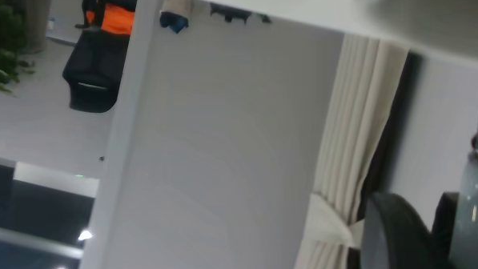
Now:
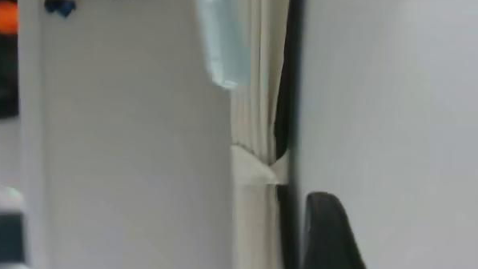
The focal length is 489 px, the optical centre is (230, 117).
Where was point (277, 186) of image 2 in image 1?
[349, 250]
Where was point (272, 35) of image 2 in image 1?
[381, 90]
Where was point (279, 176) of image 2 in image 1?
[356, 239]
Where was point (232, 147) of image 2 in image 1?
[312, 195]
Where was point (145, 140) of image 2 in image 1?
[224, 166]
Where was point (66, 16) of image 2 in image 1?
[177, 32]
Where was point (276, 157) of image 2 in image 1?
[357, 218]
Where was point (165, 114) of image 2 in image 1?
[249, 144]
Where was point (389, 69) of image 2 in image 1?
out of view
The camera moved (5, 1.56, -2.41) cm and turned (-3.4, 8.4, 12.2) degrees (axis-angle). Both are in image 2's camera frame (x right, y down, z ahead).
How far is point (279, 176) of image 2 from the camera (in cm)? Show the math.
Same point in image 1: (356, 239)
Lens distortion: small
Corrected for the turn = (356, 239) rotated by (3.4, -8.4, -12.2) degrees = (300, 185)
Parallax in x = 300 - 279 = 21 px
Pixels from centre = 300 - 230 = 70 px
Depth = (focal length * move right - pixels from centre * move ahead) / parallax = (489 * 5 - 70 * (-2.41)) / 21 = (2445 - (-168.7)) / 21 = 2613.7 / 21 = 124.5 cm
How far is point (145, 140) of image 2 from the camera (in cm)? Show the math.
Same point in image 1: (224, 166)
Lens distortion: small
Corrected for the turn = (224, 166) rotated by (3.4, -8.4, -12.2) degrees = (160, 145)
Parallax in x = 160 - 145 = 15 px
Pixels from centre = 160 - 230 = -70 px
Depth = (focal length * move right - pixels from centre * move ahead) / parallax = (489 * 5 - (-70) * (-2.41)) / 15 = (2445 - 168.7) / 15 = 2276.3 / 15 = 151.8 cm
